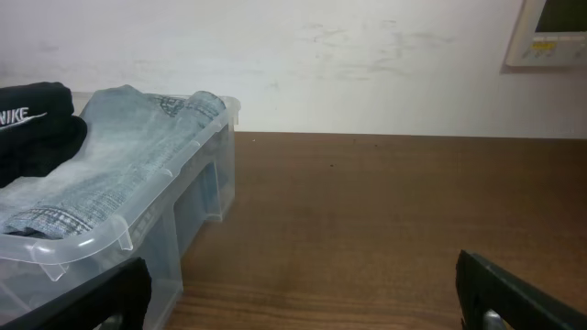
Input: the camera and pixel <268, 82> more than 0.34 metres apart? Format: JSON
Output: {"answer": true}
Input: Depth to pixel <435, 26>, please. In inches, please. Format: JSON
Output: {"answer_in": 20.2}
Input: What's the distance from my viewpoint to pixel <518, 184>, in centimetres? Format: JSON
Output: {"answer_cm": 45.0}
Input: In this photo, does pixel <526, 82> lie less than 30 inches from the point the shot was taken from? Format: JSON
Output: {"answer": true}
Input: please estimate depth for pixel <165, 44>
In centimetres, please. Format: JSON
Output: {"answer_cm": 56.7}
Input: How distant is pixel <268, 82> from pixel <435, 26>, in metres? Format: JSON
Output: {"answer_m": 0.315}
